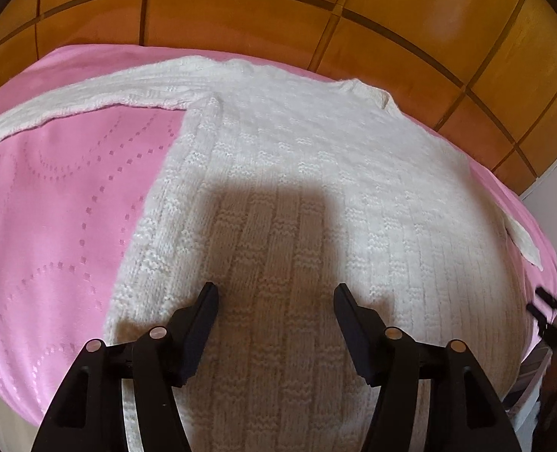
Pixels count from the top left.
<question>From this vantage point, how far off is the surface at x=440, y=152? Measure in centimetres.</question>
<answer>around 31.0 cm</answer>
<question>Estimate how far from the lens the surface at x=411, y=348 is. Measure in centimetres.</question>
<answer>around 6.4 cm</answer>
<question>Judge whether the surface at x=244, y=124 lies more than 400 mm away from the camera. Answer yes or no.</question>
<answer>no</answer>
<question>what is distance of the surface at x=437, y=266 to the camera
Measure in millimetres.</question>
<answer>around 157 mm</answer>
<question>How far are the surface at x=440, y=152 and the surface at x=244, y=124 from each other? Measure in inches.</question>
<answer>around 12.9 in</answer>
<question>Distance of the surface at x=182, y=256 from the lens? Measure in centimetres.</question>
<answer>around 11.4 cm</answer>
